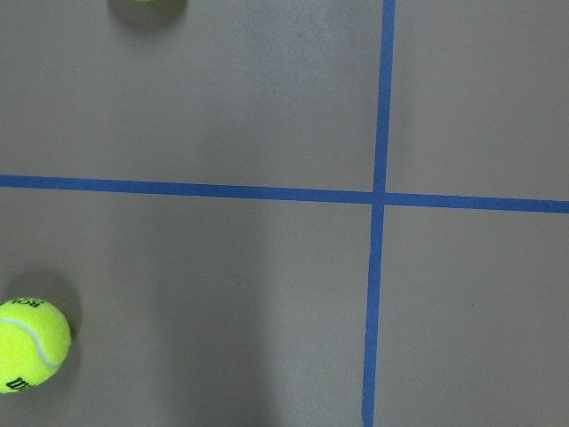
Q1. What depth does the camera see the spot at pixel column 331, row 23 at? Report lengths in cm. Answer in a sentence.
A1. The photo places the spot at pixel column 331, row 23 at a depth of 33.9 centimetres.

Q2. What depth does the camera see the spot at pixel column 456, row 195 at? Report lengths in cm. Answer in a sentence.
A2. The photo places the spot at pixel column 456, row 195 at a depth of 33.8 centimetres.

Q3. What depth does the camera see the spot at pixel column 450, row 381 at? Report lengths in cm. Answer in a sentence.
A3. The photo places the spot at pixel column 450, row 381 at a depth of 34.0 centimetres.

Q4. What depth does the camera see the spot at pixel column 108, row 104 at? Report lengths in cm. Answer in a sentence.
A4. The photo places the spot at pixel column 108, row 104 at a depth of 34.4 centimetres.

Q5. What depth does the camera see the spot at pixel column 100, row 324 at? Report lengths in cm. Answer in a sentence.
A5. The photo places the spot at pixel column 100, row 324 at a depth of 34.6 centimetres.

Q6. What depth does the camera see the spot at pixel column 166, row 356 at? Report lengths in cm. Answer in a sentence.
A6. The photo places the spot at pixel column 166, row 356 at a depth of 34.5 centimetres.

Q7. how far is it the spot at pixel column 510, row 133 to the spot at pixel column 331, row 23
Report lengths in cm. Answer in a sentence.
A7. The Euclidean distance from the spot at pixel column 510, row 133 to the spot at pixel column 331, row 23 measures 17.3 centimetres.

